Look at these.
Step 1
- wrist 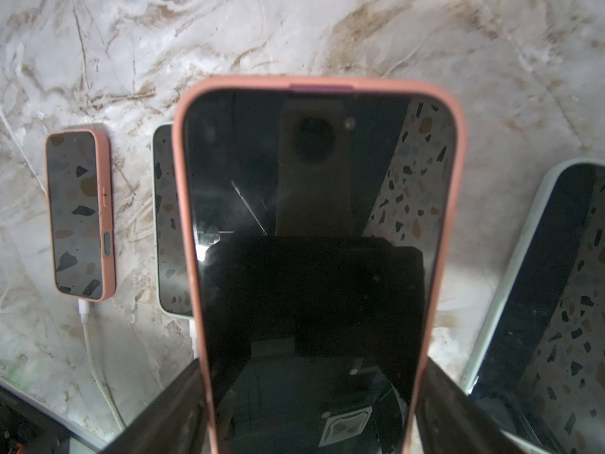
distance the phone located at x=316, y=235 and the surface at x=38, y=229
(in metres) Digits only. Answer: 0.358
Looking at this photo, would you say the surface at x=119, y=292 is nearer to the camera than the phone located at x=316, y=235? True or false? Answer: False.
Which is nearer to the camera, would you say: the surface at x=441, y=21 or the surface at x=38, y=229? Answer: surface at x=441, y=21
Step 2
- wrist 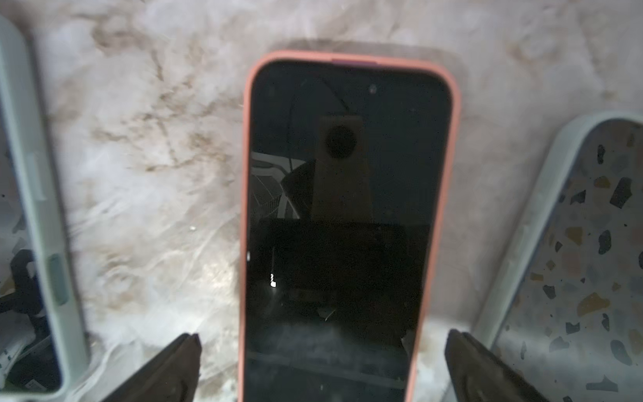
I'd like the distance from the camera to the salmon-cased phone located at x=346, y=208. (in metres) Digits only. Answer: 0.097
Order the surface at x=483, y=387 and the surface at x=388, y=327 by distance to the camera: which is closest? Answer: surface at x=483, y=387
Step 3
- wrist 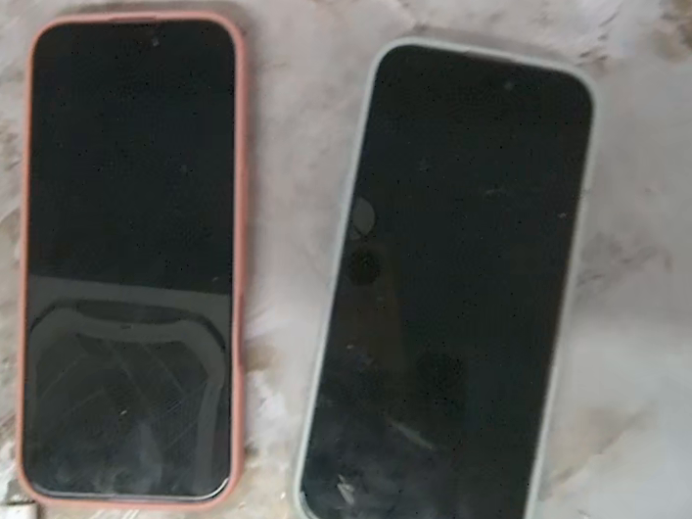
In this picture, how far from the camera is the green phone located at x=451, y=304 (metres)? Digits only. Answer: 0.207
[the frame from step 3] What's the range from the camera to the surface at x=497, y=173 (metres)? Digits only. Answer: 0.208
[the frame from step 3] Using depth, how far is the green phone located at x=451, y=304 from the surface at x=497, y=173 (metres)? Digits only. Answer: 0.040
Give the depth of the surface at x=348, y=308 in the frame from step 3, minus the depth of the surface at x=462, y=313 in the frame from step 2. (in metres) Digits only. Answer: 0.095
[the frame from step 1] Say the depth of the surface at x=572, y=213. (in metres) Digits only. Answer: 0.125
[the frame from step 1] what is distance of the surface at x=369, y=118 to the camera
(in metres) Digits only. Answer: 0.066
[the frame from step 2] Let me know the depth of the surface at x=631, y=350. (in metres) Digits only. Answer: 0.100
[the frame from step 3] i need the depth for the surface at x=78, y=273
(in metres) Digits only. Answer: 0.210
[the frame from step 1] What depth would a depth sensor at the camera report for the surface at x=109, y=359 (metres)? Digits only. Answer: 0.264
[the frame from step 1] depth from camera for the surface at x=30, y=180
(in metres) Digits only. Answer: 0.284
